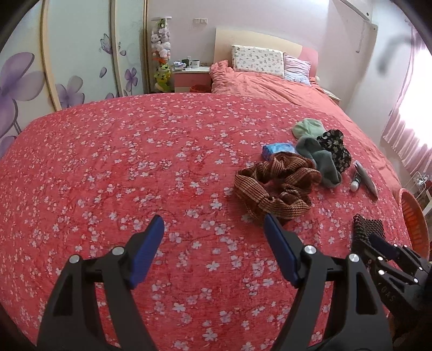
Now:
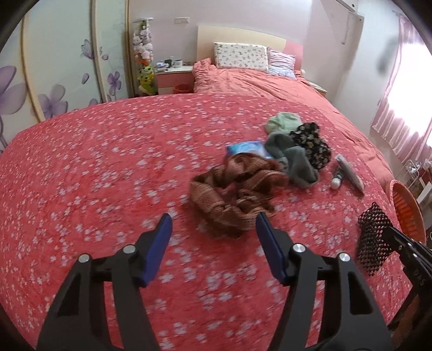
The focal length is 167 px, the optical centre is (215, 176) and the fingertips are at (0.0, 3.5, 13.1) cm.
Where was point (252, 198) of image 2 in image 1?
[295, 192]
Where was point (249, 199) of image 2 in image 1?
[292, 193]
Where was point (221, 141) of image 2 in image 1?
[255, 140]
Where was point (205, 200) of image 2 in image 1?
[253, 192]
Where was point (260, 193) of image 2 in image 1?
[300, 188]
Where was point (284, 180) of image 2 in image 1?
[319, 178]
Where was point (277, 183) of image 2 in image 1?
[314, 180]
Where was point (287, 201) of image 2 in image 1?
[316, 198]
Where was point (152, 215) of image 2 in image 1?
[196, 205]
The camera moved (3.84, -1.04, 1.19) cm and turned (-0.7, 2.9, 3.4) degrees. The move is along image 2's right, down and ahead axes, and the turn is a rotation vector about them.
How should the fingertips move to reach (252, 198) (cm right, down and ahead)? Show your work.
Match in image 1: (295, 192)
Lens distortion: too large to triangulate
Depth ~ 14.0 cm
Right of the camera = (x - centre x) * depth / focal length = (252 - 215) * 14.0 / 167 = 3.1 cm
Down from the camera = (y - centre y) * depth / focal length = (198 - 176) * 14.0 / 167 = 1.8 cm
Offset = (right, down, depth) - fingertips = (3.1, 1.8, 14.0) - (0.0, 3.5, 13.1) = (3.1, -1.7, 0.9) cm
Between the fingers? maybe
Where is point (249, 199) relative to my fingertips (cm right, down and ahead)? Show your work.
Match in image 1: (292, 193)
Lens distortion: too large to triangulate
Depth ~ 14.1 cm
Right of the camera = (x - centre x) * depth / focal length = (249 - 215) * 14.1 / 167 = 2.9 cm
Down from the camera = (y - centre y) * depth / focal length = (199 - 176) * 14.1 / 167 = 1.9 cm
Offset = (right, down, depth) - fingertips = (2.9, 1.9, 14.1) - (0.0, 3.5, 13.1) = (2.9, -1.6, 1.0) cm
Between the fingers? maybe
